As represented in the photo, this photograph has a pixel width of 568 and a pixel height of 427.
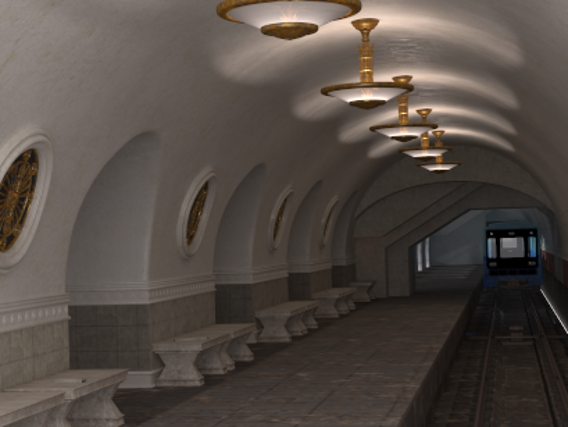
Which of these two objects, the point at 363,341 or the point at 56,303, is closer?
the point at 56,303

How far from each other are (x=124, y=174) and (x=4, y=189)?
4129 mm

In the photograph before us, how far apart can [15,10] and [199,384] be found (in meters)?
6.92

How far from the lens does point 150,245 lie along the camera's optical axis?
1443cm

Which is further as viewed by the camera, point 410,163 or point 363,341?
point 410,163

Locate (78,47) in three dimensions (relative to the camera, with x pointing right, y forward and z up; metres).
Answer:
(-1.63, 9.76, 1.31)

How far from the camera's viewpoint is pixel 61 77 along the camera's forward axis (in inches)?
390

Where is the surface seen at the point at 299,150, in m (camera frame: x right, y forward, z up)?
(0.25, 20.63, 1.04)

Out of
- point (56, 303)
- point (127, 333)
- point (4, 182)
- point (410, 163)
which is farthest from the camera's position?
point (410, 163)

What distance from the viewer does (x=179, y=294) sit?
15.8 meters

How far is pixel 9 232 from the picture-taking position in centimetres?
1022

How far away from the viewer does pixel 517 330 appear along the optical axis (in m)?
31.9

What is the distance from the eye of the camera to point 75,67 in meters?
10.0

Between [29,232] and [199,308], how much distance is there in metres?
6.41

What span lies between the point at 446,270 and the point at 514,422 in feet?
134

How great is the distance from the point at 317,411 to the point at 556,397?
8623 mm

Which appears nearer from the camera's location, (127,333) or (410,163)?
(127,333)

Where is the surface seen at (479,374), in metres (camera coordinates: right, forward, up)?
(3.65, 22.96, -3.01)

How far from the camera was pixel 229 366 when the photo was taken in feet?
52.6

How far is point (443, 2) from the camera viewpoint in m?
11.7

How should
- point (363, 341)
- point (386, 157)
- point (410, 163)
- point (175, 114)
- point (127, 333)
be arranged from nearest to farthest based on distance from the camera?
point (175, 114), point (127, 333), point (363, 341), point (386, 157), point (410, 163)

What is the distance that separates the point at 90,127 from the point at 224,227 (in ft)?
30.2

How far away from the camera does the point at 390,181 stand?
32.5m
